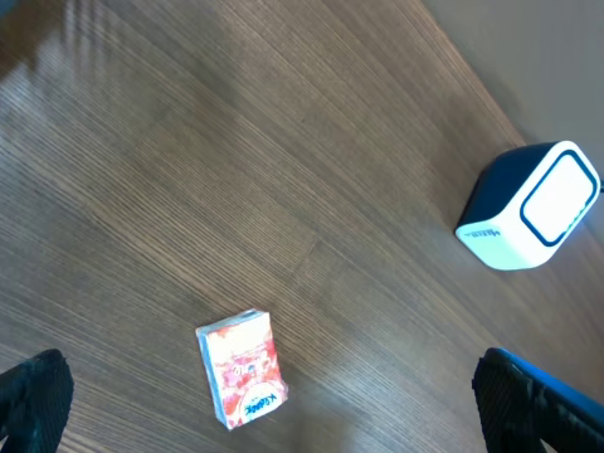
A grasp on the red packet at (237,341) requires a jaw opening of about 5 centimetres.
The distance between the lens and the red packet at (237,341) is 29 centimetres.
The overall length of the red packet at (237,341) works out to 8 centimetres.
